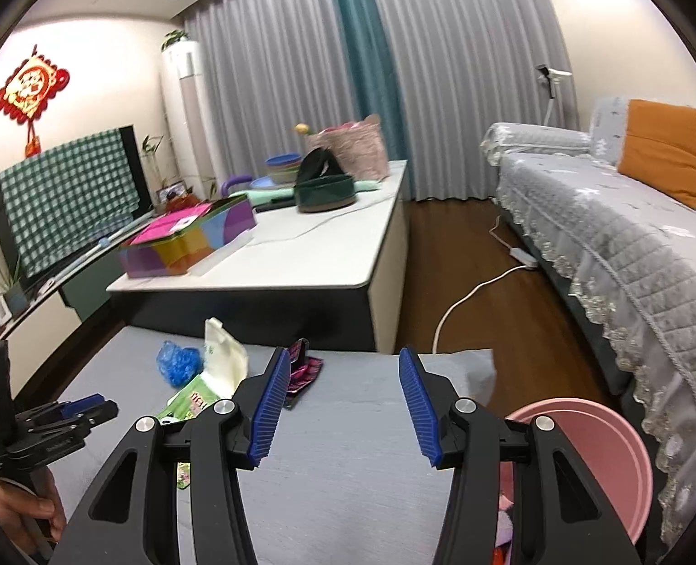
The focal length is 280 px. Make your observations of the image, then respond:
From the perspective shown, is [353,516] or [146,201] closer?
[353,516]

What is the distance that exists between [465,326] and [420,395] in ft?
2.53

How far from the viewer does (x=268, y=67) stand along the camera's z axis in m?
1.65

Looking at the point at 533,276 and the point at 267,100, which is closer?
the point at 533,276

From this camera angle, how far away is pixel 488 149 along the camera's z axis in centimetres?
131.6

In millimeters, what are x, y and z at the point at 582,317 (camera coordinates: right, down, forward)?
(631, 90, 552)

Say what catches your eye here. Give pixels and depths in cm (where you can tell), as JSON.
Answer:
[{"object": "pink bin", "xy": [608, 456]}, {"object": "pink wrapper", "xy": [303, 374], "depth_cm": 30.8}, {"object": "colourful box", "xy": [190, 243], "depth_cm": 40.4}, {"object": "low white table", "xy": [299, 265], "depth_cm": 35.4}, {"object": "grey quilted sofa", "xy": [617, 234]}, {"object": "white cable", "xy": [470, 294]}]

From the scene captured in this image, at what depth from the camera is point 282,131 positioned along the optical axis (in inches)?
76.00

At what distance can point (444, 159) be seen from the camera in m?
1.82

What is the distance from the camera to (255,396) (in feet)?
0.27

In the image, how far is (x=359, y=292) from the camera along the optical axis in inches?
11.66

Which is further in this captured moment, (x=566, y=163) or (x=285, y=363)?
(x=566, y=163)

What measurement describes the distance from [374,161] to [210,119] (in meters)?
1.72

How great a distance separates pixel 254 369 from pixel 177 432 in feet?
0.94

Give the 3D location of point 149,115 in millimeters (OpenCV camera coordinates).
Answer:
(-1453, -1243, 1391)

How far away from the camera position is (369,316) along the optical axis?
316 mm

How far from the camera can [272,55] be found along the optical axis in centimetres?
159.4

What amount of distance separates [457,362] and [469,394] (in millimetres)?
52
